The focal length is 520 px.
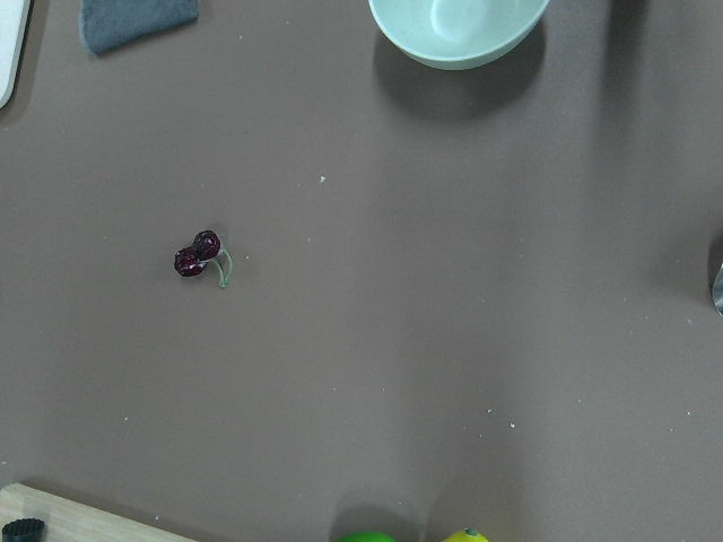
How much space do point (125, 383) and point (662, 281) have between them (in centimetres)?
45.2

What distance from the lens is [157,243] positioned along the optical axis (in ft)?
1.575

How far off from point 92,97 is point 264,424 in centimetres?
35.8

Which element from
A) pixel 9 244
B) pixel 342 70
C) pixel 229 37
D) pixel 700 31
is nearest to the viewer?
pixel 700 31

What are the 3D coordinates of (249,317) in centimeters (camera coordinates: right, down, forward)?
(-9.8, 4.2, 44.9)

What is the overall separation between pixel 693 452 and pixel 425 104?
0.317 m

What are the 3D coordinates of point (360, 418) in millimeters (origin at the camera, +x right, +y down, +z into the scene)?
(-2, 119, 417)

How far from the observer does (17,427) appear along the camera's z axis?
1.670ft

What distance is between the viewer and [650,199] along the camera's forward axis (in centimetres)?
37.1

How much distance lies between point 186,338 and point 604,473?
351mm

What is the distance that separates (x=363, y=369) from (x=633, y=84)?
0.966 feet

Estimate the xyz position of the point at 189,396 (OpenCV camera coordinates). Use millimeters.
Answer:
(-153, 112, 460)

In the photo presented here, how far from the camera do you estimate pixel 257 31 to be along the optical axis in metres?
0.467

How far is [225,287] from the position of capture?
0.458m

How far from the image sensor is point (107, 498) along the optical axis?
1.558ft

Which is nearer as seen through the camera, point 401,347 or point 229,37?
point 401,347

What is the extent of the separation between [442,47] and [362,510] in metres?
0.369

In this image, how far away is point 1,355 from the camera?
0.520 meters

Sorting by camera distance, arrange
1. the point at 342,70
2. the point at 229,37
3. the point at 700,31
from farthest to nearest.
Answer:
1. the point at 229,37
2. the point at 342,70
3. the point at 700,31

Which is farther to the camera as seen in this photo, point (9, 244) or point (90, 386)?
point (9, 244)

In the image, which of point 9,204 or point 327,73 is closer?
point 327,73

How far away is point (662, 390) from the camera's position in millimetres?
361

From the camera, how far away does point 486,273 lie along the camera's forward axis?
1.306 ft
